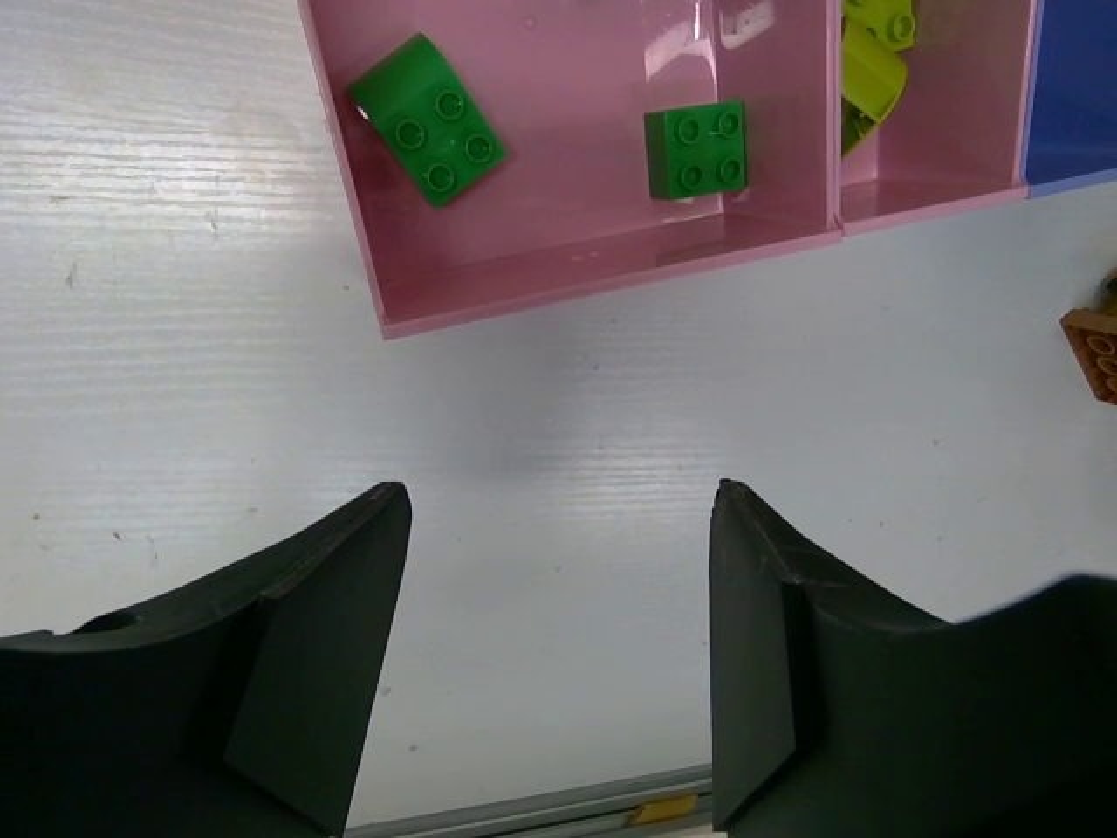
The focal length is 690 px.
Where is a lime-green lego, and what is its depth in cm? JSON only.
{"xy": [412, 96], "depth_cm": 22.1}
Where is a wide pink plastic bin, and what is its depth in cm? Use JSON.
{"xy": [564, 74], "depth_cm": 24.9}
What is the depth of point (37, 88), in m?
0.213
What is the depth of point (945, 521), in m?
0.381
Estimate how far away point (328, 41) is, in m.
0.225
